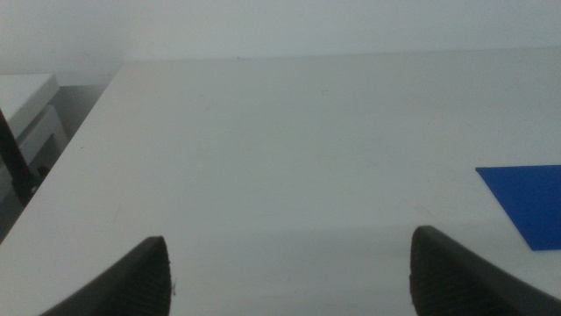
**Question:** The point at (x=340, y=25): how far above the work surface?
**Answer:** roughly 5.0 centimeters

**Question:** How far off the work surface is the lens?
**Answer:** roughly 22.2 centimeters

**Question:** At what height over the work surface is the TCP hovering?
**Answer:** roughly 12.9 centimeters

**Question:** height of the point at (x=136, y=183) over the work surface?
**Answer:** roughly 0.0 centimeters

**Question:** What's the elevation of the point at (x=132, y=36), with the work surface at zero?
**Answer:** roughly 4.4 centimeters

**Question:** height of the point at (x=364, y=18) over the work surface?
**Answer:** roughly 5.9 centimeters

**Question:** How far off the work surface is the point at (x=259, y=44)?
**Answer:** roughly 2.5 centimeters

